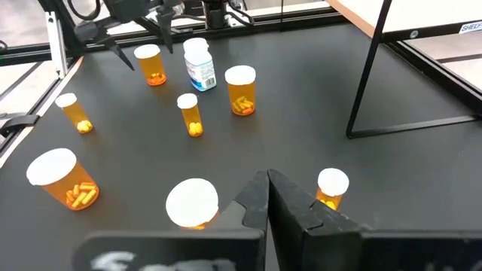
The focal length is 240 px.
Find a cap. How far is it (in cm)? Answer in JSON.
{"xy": [191, 202], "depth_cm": 21.6}
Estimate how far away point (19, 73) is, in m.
2.400
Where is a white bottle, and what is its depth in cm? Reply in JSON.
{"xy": [198, 57], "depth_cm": 41.4}
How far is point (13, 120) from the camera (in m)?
0.423
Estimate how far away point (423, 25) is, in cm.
24.3
